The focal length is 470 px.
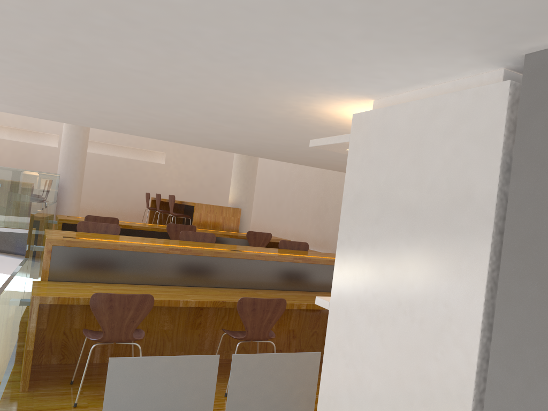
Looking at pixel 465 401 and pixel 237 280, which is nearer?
pixel 465 401

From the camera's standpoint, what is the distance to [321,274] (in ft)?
14.9

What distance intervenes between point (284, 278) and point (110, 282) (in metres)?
1.53

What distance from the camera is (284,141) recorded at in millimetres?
1561

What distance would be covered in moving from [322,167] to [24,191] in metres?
5.23

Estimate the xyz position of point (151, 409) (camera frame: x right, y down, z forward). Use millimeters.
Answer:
(-497, 830, 1929)

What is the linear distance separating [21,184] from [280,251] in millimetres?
3658

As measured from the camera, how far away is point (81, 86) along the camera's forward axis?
111 centimetres

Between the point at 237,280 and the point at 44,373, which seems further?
the point at 237,280

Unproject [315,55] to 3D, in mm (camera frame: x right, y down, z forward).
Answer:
(61, -220, 698)

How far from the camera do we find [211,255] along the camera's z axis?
403 centimetres

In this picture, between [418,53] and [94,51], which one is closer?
[418,53]

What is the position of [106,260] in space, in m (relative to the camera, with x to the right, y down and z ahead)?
(-1.29, 0.42, 3.67)

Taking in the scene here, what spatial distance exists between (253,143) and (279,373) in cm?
111

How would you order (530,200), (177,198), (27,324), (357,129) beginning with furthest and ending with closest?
(177,198) → (27,324) → (357,129) → (530,200)

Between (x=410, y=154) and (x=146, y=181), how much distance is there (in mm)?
10183

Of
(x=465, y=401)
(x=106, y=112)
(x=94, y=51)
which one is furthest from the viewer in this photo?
(x=106, y=112)

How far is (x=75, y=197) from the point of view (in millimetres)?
8113

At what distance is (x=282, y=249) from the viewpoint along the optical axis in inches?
209

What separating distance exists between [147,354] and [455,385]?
353 centimetres

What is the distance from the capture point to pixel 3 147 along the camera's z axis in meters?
9.23

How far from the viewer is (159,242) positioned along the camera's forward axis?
425cm

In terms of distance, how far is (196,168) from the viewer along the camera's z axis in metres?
11.0
